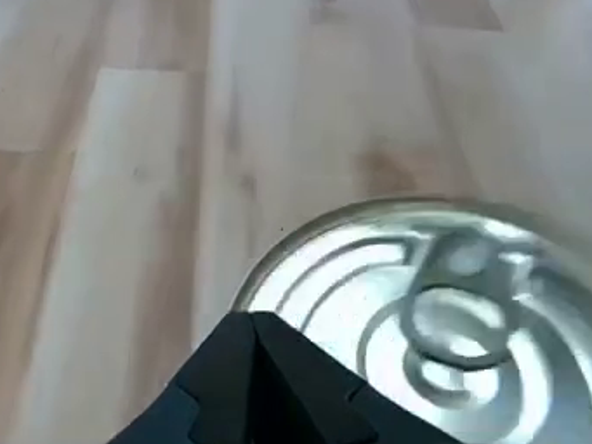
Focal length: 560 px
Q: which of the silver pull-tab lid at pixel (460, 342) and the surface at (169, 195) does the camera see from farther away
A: I'd go with the surface at (169, 195).
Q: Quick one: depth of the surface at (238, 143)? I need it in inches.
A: The surface at (238, 143) sits about 7 inches away.
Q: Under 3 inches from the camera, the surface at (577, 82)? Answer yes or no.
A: no
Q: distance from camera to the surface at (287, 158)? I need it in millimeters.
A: Somewhere near 170 millimeters.
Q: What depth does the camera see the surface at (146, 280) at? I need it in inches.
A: Its depth is about 6 inches.
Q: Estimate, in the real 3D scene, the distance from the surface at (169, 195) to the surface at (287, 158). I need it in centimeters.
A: Straight line: 4 centimeters.
